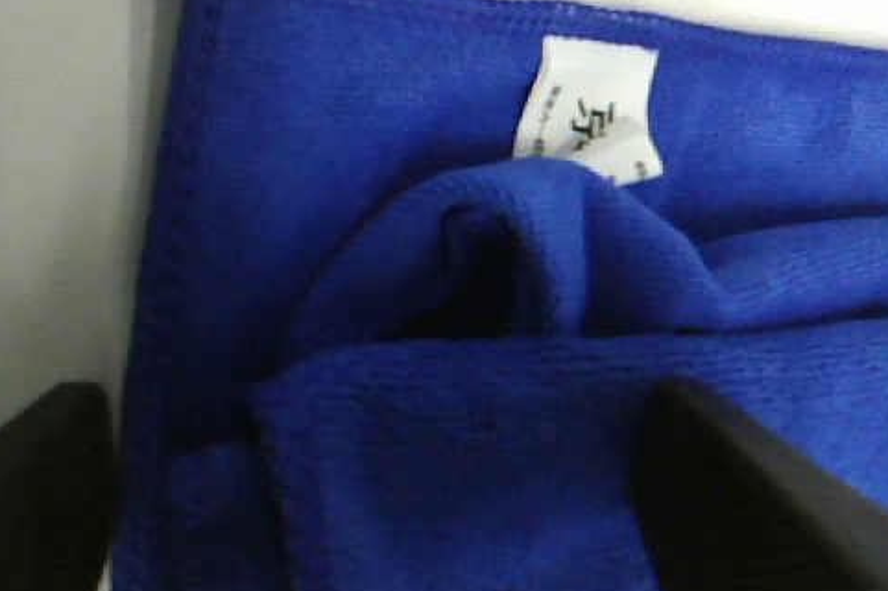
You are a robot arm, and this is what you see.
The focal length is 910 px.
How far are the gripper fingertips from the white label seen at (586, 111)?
6.9 centimeters
